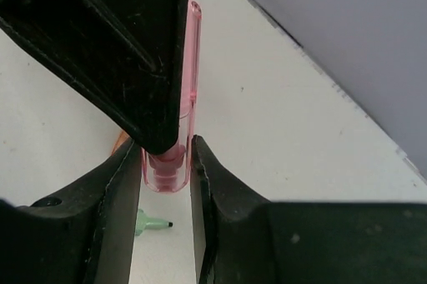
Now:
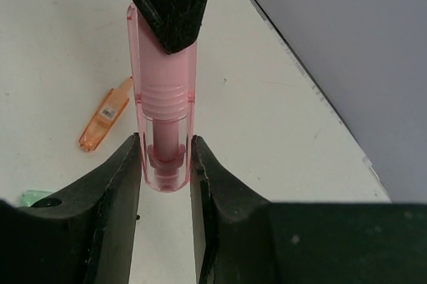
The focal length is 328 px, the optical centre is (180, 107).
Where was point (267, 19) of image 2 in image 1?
[278, 26]
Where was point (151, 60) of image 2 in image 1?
hidden
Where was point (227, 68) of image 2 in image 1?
[243, 77]
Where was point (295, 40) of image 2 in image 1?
[309, 42]
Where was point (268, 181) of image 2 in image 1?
[297, 180]
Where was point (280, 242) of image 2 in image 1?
on the gripper
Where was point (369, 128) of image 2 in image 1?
[398, 119]
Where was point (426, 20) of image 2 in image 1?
out of view
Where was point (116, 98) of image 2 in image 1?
hidden
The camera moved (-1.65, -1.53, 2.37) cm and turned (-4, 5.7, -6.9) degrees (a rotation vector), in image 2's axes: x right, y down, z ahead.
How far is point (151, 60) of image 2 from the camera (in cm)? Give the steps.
In image 1: hidden, so can't triangulate
Depth by eye ≈ 12.6 cm
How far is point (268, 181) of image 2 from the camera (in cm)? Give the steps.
In image 1: (297, 180)
Lens distortion: small
With the camera's turn undone = (297, 180) rotated by (4, -5.7, 6.9) degrees = (252, 166)
Shift in x = 252 - 268 = -16 px
Pixels from centre = 252 - 180 = 72 px
Depth = (focal length * move right - pixels from centre * move ahead) / shift = (328 * (-1.65) - 72 * 2.37) / (-16) = (-541.2 - 170.64) / (-16) = -711.84 / (-16) = 44.5 cm
